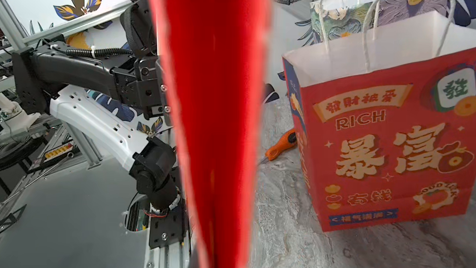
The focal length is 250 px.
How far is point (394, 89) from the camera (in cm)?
28.8
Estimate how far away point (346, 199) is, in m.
0.382
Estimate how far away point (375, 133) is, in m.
0.323
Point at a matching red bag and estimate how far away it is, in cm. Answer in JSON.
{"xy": [392, 135], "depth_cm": 32.2}
